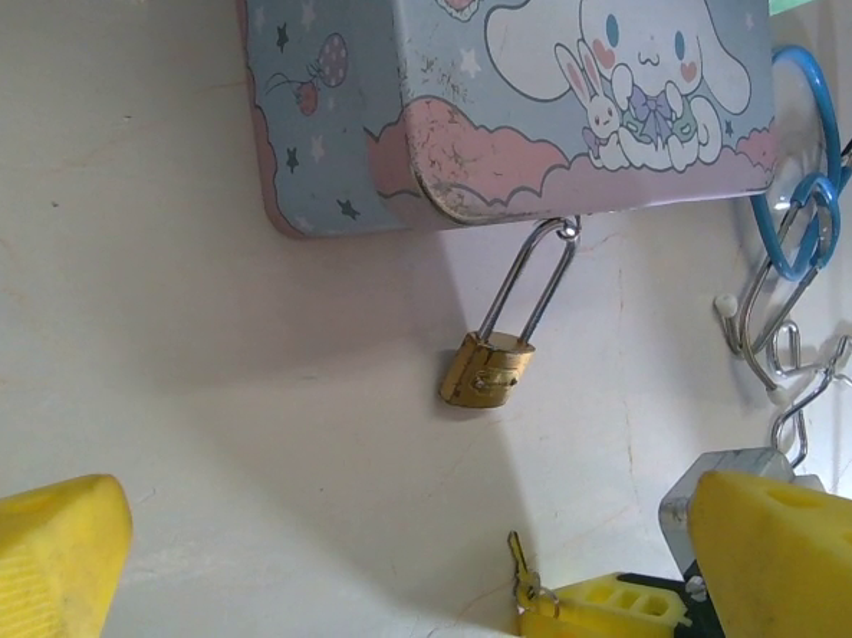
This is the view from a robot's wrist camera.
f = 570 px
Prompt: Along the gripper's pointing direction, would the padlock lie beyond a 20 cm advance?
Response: No

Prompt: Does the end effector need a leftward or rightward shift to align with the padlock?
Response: Right

